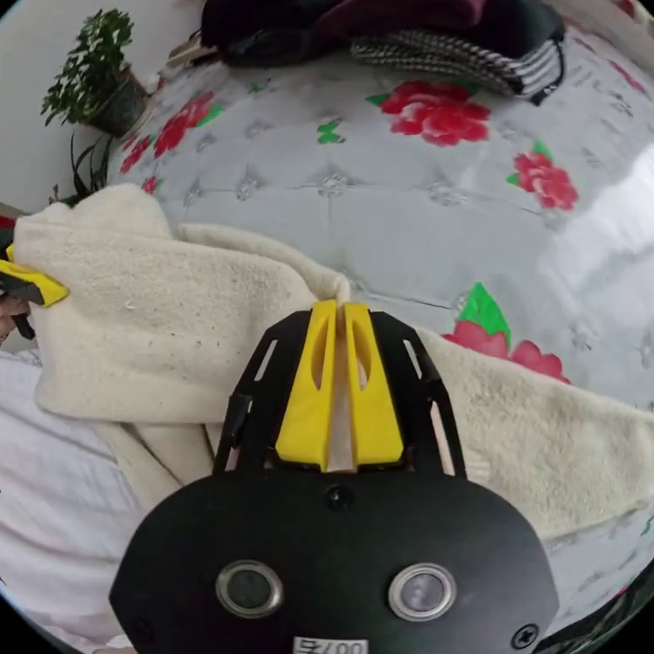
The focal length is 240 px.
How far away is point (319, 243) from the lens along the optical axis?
0.232 meters

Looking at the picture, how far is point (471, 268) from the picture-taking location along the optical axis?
0.602ft

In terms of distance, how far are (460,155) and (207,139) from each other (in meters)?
0.406

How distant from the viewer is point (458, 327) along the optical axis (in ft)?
0.601

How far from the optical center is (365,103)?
0.763ft

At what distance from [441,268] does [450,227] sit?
0.041m

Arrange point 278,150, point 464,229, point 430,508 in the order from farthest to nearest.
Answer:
point 278,150 > point 464,229 > point 430,508

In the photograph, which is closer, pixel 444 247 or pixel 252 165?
pixel 444 247

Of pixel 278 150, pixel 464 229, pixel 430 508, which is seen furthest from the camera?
pixel 278 150

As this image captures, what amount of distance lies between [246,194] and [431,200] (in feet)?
0.728

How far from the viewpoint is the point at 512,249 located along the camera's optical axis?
172mm

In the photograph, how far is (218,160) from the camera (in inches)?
11.80

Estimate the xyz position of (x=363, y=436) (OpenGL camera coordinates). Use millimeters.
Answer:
(10, -31, -65)

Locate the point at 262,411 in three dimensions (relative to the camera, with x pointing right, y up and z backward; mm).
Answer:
(-20, -26, -72)

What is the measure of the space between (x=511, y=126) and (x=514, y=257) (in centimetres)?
17.9

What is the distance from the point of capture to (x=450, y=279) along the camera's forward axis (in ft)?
0.621

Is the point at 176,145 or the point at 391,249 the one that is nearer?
the point at 391,249

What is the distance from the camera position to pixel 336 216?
0.229 m

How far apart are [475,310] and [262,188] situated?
0.271 metres

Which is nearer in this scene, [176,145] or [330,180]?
[330,180]

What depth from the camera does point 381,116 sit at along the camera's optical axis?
22.4 centimetres

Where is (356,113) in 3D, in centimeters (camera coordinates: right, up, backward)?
(3.7, 27.1, -23.5)

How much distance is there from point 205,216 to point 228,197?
0.042m
